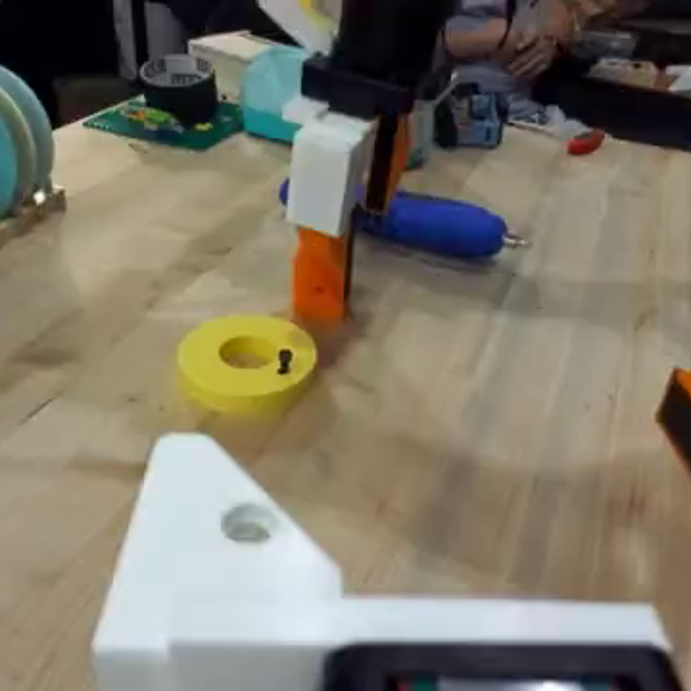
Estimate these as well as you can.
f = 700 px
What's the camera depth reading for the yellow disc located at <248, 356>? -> About 46.9 cm
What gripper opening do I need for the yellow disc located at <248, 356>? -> About 8.7 cm
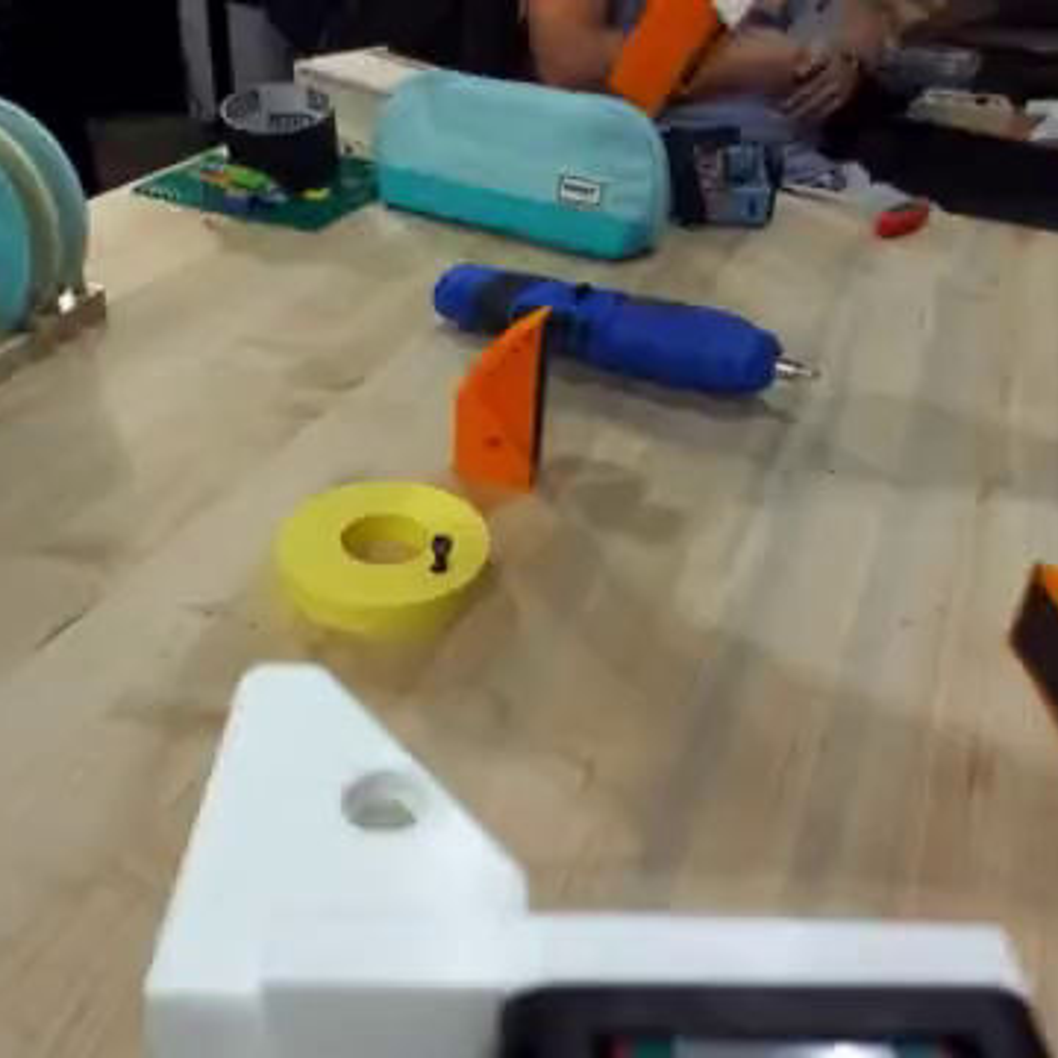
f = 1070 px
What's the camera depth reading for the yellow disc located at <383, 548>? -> About 46.8 cm
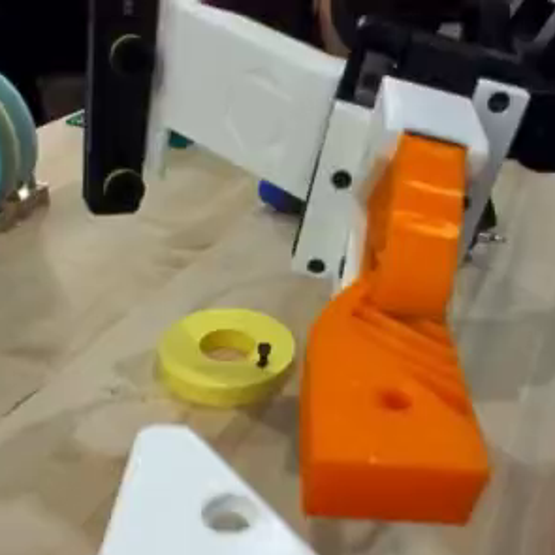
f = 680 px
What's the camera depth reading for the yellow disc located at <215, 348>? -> About 46.7 cm
